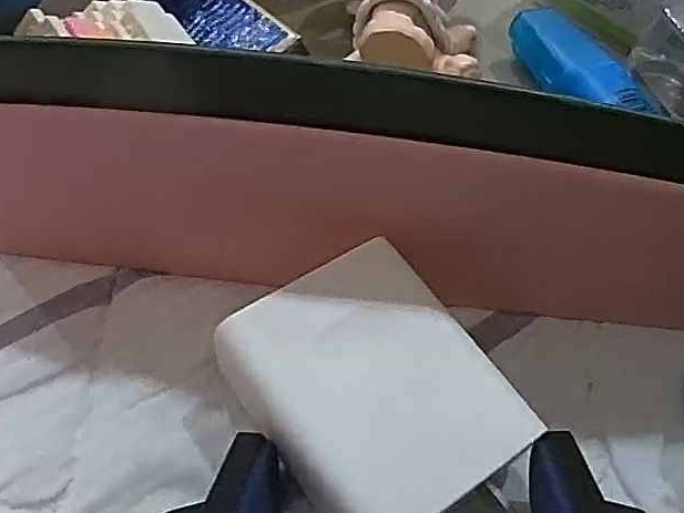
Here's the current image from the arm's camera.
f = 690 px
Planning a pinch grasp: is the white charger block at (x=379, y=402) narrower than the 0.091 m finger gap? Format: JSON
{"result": true}
